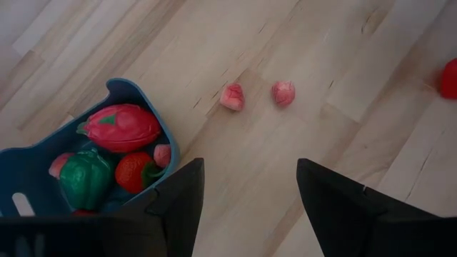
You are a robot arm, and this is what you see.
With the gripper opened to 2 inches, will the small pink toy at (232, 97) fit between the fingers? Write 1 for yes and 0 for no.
1
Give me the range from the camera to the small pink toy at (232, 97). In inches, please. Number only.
9.3
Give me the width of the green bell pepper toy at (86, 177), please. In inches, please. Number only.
1.8
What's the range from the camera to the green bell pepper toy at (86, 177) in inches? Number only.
8.4
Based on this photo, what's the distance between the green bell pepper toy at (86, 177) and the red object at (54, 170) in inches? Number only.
2.1
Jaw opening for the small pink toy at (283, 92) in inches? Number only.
0.9
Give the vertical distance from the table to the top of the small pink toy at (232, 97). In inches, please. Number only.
0.9
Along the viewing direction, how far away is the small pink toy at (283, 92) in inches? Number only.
9.3
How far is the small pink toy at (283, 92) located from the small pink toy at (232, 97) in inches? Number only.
2.1
